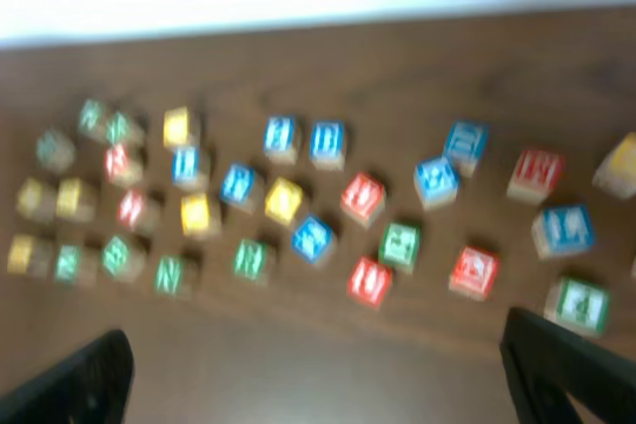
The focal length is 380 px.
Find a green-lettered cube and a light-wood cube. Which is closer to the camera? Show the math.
Green-lettered cube: pixel (398, 247), depth ≈ 33.1 cm
Light-wood cube: pixel (77, 193), depth ≈ 45.2 cm
Compare the depths: 33.1 < 45.2
Closer to the camera: green-lettered cube
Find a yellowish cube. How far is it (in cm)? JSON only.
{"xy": [286, 193], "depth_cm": 37.5}
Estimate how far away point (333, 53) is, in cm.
44.1
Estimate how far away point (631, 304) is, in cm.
29.9
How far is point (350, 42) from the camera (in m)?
0.44
